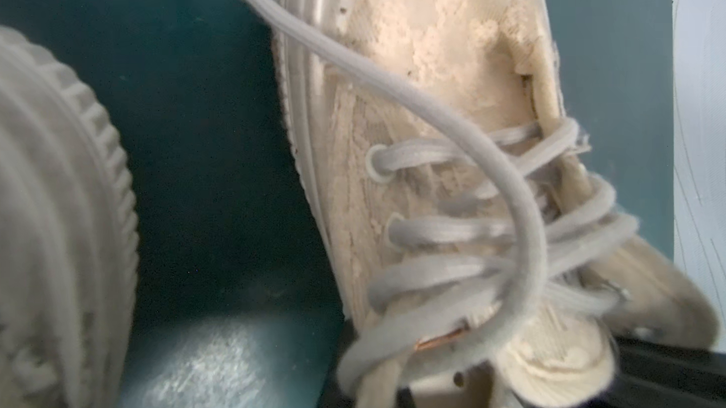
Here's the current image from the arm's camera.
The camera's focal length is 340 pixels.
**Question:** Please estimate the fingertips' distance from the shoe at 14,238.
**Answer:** About 0.08 m

